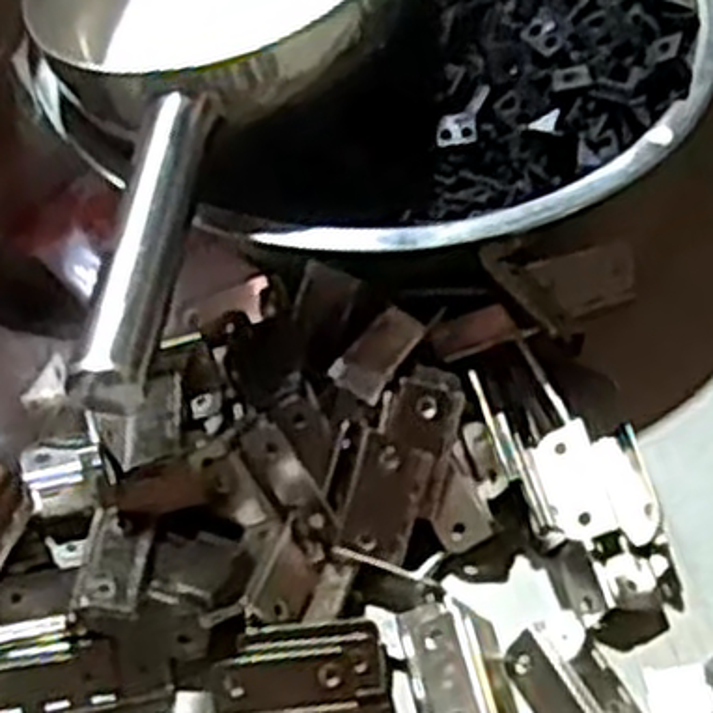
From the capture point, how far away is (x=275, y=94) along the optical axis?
0.43 m

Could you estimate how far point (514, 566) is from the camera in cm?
41.8

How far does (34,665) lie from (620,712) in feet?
0.56

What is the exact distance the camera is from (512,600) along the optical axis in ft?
1.35

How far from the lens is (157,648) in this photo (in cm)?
39.5

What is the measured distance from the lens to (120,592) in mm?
384

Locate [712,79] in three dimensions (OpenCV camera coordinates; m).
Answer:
(0.125, -0.097, 0.457)

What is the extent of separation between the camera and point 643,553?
1.340 ft

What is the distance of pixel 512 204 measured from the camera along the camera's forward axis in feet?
1.42

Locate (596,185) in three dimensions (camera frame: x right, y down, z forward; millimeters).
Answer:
(79, -56, 429)

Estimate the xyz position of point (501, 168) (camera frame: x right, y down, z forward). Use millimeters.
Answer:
(48, -62, 438)

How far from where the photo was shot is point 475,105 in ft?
1.47

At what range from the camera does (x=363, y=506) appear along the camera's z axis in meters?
0.41
